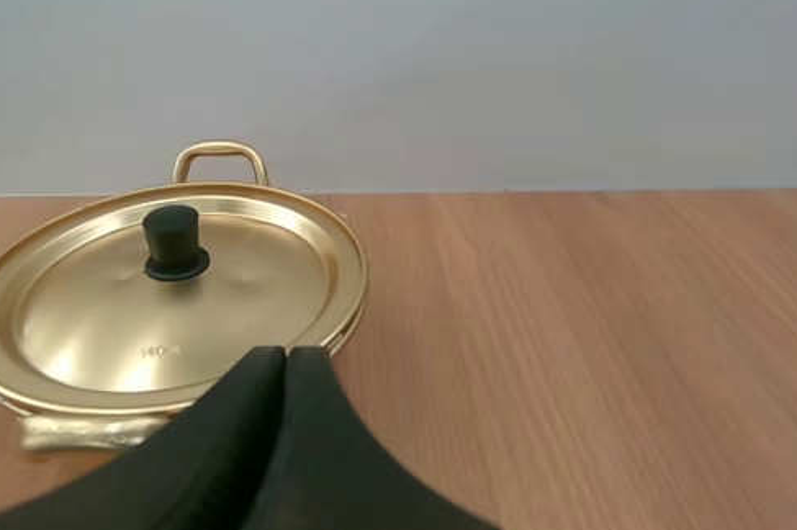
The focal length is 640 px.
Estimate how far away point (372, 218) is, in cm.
46.9
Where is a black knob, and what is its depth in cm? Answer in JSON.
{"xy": [175, 244], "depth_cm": 25.8}
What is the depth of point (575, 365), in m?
0.333
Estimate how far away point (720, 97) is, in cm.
47.1
